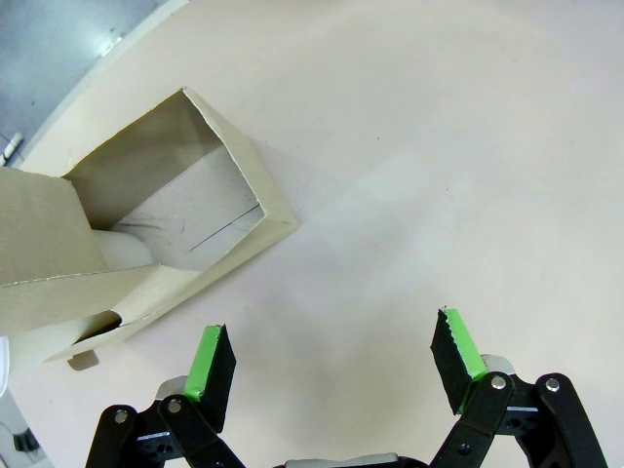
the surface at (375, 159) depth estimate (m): 0.235
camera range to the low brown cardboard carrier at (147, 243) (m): 0.257
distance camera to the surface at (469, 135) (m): 0.226
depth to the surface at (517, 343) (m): 0.214
